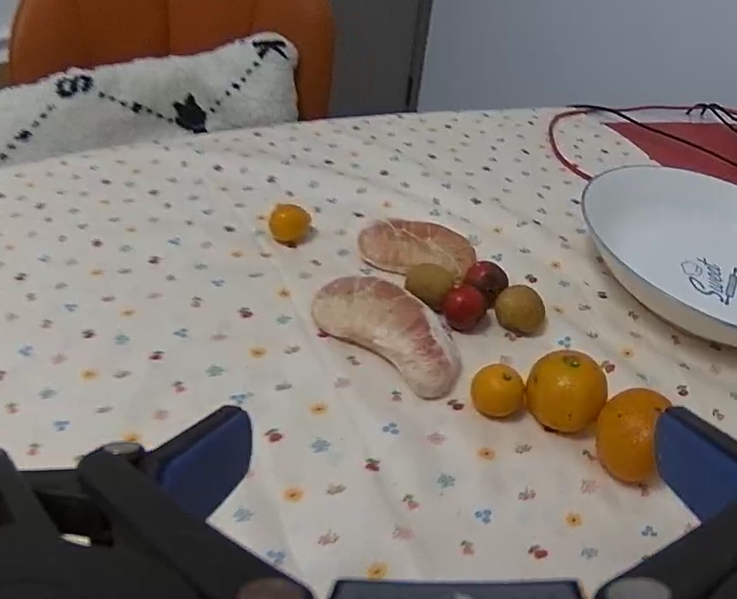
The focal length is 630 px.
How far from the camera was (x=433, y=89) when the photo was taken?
6.529 feet

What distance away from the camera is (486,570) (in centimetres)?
22.6

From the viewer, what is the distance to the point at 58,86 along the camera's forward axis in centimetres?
68.7

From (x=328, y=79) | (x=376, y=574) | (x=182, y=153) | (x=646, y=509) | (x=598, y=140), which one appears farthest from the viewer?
(x=328, y=79)

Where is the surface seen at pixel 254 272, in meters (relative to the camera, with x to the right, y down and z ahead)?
(-0.068, -0.015, 0.368)

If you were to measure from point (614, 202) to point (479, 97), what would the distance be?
1.414 meters

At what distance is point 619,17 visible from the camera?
1150 mm

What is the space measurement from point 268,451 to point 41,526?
0.657ft

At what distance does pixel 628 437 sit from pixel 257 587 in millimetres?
224

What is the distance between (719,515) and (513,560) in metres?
0.178

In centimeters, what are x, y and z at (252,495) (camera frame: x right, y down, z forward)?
(-5.0, 8.2, 25.1)

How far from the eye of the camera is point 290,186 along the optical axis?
0.457 metres

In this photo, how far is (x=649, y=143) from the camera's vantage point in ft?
1.935

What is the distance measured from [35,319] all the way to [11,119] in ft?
1.544

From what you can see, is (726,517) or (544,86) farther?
(544,86)

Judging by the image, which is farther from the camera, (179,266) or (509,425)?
(179,266)

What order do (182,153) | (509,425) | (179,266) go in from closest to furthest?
(509,425)
(179,266)
(182,153)

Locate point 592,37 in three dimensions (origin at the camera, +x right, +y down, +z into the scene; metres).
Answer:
(0.486, -0.583, 1.244)

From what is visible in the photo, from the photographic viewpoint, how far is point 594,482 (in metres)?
0.263

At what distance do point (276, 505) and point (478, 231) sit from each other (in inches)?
9.65

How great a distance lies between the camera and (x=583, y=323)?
0.352 meters

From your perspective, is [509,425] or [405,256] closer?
[509,425]

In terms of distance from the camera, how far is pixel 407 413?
29.4 cm
